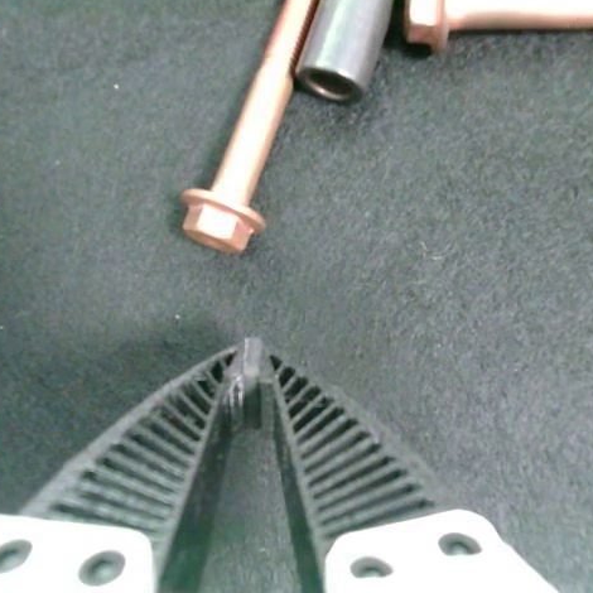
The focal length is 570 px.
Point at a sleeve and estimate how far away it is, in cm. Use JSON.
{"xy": [342, 44], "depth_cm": 13.2}
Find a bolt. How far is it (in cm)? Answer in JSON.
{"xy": [250, 138], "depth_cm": 13.6}
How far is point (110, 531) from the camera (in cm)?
7.4
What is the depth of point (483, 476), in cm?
12.9
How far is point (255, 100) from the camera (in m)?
0.138
